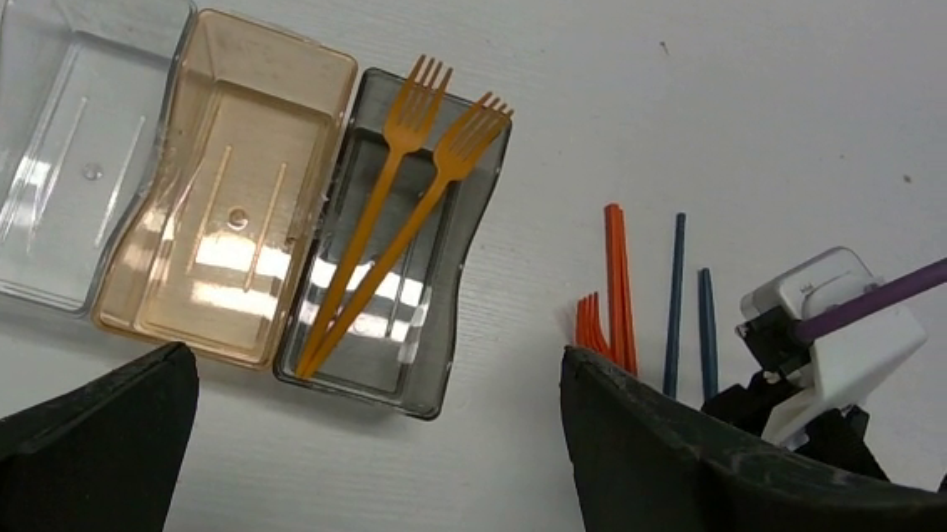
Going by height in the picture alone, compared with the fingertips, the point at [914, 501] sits lower.
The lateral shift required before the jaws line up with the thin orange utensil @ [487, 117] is 0.049 metres to the right.
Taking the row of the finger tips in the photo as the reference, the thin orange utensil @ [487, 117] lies above it.
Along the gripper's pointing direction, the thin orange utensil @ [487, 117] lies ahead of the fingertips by 0.197 metres.
